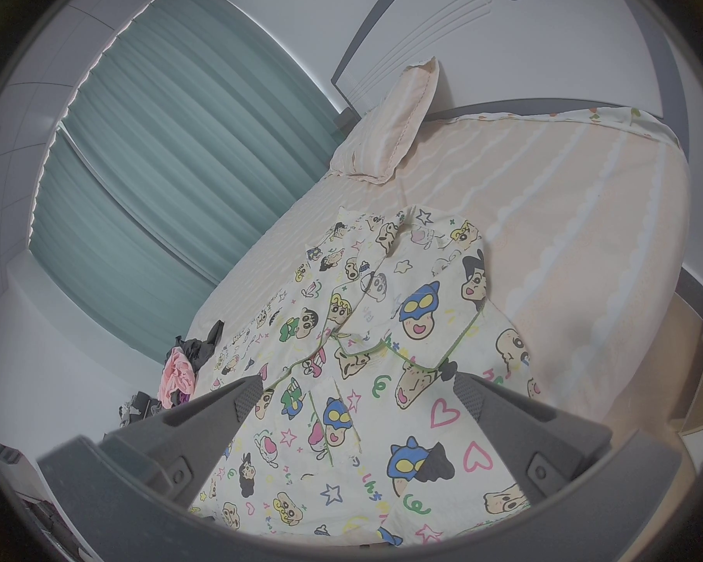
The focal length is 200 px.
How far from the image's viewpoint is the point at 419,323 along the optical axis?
16.9 cm

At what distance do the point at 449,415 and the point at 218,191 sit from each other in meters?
1.791

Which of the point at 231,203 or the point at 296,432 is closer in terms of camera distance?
the point at 296,432

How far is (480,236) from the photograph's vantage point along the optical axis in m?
0.179

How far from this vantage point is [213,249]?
1.480 m

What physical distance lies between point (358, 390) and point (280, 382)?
14.6 centimetres

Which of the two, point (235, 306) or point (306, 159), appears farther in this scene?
point (306, 159)

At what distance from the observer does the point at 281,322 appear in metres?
0.354

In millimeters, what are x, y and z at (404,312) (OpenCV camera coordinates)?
(50, 30, 185)

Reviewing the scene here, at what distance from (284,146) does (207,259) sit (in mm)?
1125

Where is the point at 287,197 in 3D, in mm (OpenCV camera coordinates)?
(-518, -666, 1501)

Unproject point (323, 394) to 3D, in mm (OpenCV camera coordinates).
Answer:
(-32, 131, 213)

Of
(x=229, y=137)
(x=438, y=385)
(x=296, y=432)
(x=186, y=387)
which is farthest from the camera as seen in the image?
(x=229, y=137)

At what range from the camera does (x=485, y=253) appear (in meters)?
0.199

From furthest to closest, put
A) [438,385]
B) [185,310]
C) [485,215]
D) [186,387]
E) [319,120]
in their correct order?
[185,310] > [319,120] > [186,387] > [485,215] > [438,385]

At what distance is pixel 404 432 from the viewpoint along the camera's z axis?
0.134m

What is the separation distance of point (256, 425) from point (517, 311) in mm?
356

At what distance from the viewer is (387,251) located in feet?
0.926

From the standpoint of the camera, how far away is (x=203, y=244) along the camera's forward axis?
143.3 cm

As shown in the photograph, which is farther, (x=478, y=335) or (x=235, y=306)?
(x=235, y=306)

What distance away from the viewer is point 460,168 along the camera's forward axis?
317mm

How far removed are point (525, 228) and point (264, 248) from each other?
1.027 metres

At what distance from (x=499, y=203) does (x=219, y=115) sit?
1.780 metres
